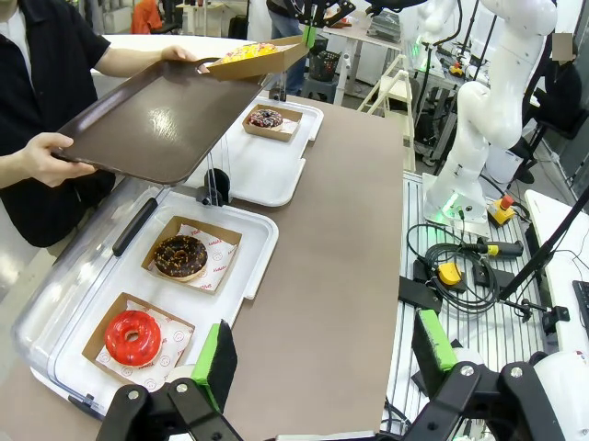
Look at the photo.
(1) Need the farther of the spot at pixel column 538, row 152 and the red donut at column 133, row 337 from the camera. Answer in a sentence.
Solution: In this photo, of the spot at pixel column 538, row 152 and the red donut at column 133, row 337, the more distant one is the spot at pixel column 538, row 152.
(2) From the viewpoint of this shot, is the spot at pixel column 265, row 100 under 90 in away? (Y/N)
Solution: Y
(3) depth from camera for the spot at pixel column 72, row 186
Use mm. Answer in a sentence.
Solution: The camera is separated from the spot at pixel column 72, row 186 by 603 mm.
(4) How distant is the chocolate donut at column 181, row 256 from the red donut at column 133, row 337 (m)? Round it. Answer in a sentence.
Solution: The distance from the red donut at column 133, row 337 to the chocolate donut at column 181, row 256 is 0.17 m.
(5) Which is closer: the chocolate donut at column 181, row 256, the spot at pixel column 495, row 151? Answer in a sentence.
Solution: Between the chocolate donut at column 181, row 256 and the spot at pixel column 495, row 151, the one more in the foreground is the chocolate donut at column 181, row 256.
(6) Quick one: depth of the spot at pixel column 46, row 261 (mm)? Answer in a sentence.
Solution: The estimated depth of the spot at pixel column 46, row 261 from the camera is 1516 mm.
